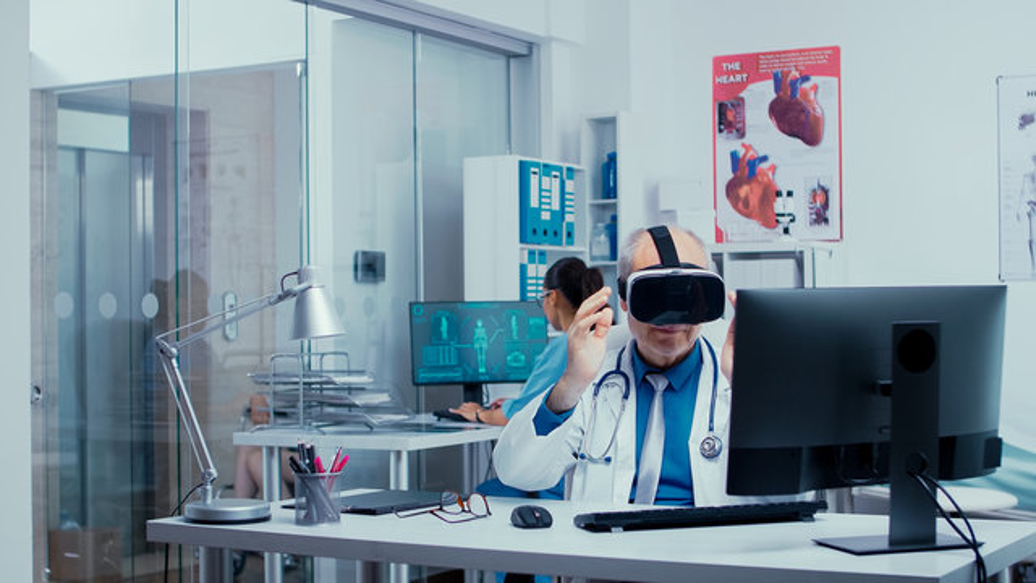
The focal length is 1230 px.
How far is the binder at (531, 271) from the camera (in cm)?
543.4
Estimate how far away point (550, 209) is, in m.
5.566
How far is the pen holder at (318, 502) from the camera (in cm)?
227.6
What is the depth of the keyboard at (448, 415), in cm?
478.1
